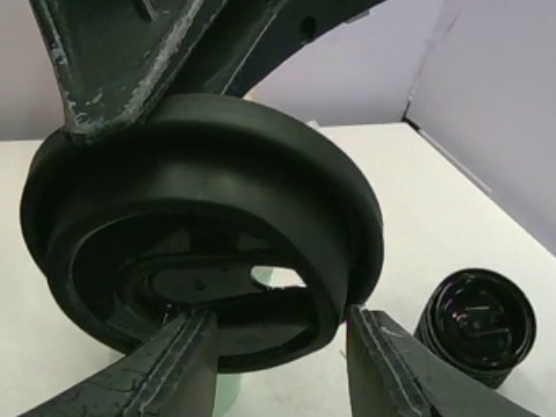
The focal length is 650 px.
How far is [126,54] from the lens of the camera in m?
0.134

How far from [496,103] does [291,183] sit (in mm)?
807

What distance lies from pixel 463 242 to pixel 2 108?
1.842 feet

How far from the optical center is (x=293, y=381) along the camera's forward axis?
0.532 m

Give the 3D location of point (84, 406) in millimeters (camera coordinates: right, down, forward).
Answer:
(-27, 27, 88)

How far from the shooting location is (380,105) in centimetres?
101.7

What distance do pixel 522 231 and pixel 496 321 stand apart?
1.031ft

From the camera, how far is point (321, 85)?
95.0 cm

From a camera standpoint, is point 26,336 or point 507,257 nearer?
point 26,336

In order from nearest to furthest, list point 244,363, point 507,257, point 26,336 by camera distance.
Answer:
point 244,363, point 26,336, point 507,257

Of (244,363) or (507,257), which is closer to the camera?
(244,363)

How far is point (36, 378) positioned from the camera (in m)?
0.483

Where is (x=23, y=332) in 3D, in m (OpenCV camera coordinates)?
(-0.204, 0.100, 0.516)

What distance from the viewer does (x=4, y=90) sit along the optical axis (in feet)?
2.416

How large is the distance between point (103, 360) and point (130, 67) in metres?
0.421

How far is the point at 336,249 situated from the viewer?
140 mm

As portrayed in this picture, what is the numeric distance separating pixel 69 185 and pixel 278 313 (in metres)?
0.057

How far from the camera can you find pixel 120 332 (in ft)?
0.524

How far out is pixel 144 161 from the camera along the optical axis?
0.421ft

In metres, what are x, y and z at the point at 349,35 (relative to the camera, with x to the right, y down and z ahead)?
(0.101, -0.244, 0.912)

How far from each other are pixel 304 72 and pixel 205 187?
821 mm

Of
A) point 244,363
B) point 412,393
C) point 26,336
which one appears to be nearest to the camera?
point 412,393

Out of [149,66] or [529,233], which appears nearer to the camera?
[149,66]
